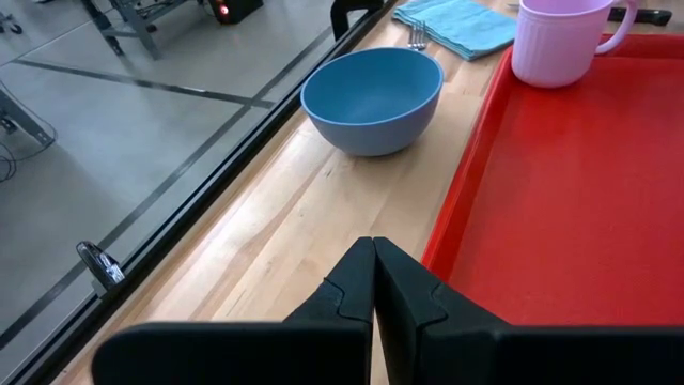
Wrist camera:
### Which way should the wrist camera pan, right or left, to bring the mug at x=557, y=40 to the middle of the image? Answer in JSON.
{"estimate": "right"}

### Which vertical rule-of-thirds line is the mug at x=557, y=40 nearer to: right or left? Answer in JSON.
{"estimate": "right"}

